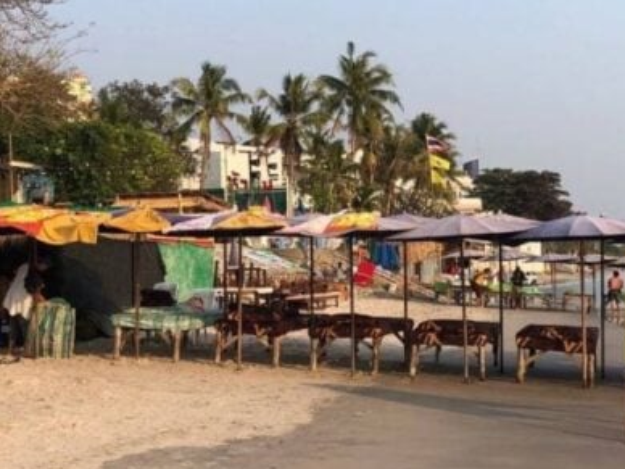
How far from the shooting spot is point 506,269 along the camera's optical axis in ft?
201

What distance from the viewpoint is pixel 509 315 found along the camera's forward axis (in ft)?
107

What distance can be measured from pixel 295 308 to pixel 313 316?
4.60m

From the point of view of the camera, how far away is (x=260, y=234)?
1525 centimetres

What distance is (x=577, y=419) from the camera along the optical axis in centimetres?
1113

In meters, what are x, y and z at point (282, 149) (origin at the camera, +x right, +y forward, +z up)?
(-1.76, 60.09, 5.14)

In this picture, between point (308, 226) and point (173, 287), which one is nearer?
point (308, 226)

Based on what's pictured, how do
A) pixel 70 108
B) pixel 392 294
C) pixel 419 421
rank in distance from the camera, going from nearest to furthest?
pixel 419 421, pixel 70 108, pixel 392 294

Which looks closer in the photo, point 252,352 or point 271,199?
point 252,352

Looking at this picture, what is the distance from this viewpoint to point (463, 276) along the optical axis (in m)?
18.2

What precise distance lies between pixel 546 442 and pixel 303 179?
50178 mm

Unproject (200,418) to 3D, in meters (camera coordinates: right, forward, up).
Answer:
(-1.20, 10.78, -1.98)

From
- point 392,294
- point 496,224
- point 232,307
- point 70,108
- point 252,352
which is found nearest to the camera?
point 496,224

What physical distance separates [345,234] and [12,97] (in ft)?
59.8

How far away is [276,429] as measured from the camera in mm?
10189

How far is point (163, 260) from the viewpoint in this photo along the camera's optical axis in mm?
21131

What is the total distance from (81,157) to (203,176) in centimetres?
1109

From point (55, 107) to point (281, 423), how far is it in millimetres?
23448

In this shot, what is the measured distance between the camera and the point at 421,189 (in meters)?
62.4

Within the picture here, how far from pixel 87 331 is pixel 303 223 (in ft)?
17.5

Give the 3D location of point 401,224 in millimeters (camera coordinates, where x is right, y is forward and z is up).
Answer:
(1371, 15131, 147)

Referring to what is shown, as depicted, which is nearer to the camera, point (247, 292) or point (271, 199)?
point (247, 292)

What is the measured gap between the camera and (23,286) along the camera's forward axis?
16358 millimetres
